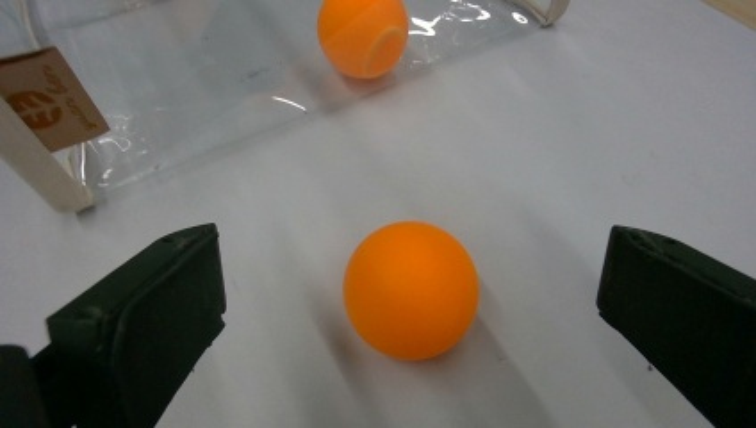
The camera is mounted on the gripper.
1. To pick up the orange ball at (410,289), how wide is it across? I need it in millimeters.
It measures about 38 millimeters.
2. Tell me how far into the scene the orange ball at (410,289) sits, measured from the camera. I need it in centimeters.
I'd say 10 centimeters.
